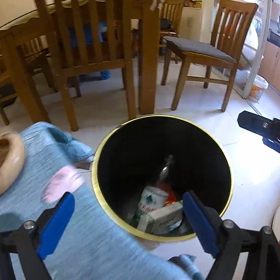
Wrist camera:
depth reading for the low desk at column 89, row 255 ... 12.4 cm
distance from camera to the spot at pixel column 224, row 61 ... 75.1 cm
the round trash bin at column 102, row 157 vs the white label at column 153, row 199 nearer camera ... The round trash bin
